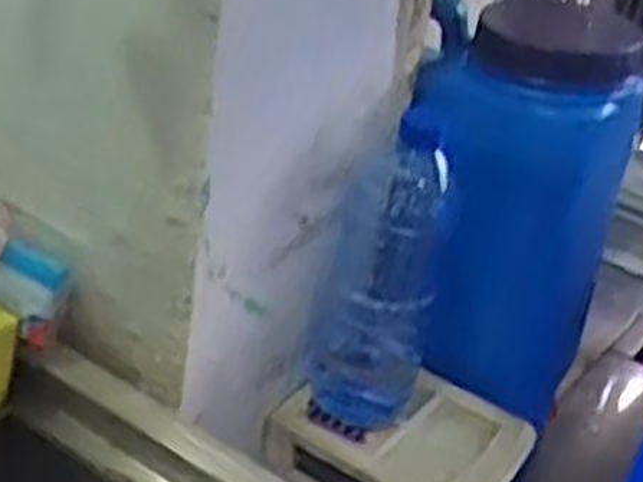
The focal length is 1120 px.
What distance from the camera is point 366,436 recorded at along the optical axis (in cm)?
88.7

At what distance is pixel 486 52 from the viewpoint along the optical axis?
0.866 metres

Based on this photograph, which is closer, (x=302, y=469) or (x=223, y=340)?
(x=223, y=340)

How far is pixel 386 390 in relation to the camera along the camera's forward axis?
91.2 centimetres

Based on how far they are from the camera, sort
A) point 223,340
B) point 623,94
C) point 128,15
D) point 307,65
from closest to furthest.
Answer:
point 128,15, point 307,65, point 223,340, point 623,94

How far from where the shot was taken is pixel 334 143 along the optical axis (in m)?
0.760

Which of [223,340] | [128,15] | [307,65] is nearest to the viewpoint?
[128,15]

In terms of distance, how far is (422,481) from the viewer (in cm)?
83.7

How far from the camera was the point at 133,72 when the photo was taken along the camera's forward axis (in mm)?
636

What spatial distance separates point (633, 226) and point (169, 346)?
3.356 ft

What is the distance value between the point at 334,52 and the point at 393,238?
151 millimetres

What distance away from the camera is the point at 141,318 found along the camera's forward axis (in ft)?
2.393

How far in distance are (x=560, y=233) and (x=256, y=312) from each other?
306 millimetres

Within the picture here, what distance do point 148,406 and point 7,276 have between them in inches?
5.22

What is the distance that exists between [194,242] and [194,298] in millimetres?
47

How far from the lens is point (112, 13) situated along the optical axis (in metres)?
0.626

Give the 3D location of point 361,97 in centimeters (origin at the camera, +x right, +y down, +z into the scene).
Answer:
(2.7, -9.7, 76.1)

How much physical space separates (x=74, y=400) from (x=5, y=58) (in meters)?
0.225

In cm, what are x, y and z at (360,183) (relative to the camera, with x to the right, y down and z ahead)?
(2.7, -4.0, 78.4)

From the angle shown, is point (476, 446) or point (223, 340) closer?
point (223, 340)

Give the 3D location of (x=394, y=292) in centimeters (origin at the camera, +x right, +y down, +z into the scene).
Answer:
(5.3, 3.8, 82.4)

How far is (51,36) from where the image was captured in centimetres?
65.6

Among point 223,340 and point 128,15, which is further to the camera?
point 223,340
